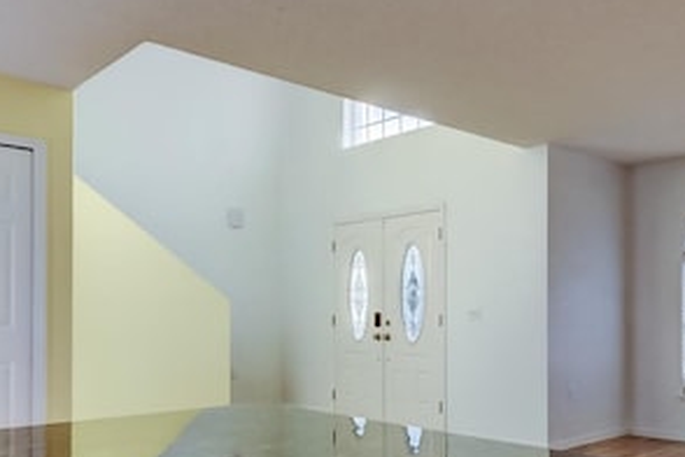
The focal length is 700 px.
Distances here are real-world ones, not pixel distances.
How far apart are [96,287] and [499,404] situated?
3.37m

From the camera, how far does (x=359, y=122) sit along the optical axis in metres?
7.56

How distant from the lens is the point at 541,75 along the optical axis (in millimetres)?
3943

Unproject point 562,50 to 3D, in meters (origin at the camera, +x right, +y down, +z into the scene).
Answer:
(1.14, -0.92, 3.56)

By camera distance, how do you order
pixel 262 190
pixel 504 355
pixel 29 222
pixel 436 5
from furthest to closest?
pixel 262 190 > pixel 504 355 > pixel 29 222 > pixel 436 5

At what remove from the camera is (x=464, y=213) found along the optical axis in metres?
6.16

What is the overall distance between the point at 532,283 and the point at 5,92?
367cm

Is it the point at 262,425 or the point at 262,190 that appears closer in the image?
the point at 262,425

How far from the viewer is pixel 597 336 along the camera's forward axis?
5.65 m

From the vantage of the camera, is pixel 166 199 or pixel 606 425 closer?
pixel 606 425

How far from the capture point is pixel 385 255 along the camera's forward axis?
700 cm

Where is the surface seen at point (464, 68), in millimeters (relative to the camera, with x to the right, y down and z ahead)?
(694, -877, 3926)

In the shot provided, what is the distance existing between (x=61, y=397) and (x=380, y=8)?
9.89ft

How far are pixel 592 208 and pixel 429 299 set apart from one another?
171cm

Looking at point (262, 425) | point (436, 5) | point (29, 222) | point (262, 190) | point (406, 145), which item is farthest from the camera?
point (262, 190)

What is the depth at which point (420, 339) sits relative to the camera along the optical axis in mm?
6524

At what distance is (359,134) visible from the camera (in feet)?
24.8

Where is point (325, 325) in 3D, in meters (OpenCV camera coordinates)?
(-0.15, 1.05, 7.69)

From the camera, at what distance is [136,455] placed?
5.09 feet

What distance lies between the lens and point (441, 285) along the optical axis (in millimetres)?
6326

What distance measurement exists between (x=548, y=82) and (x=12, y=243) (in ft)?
10.6

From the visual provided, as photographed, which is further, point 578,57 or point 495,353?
point 495,353

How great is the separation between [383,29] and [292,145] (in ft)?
16.3
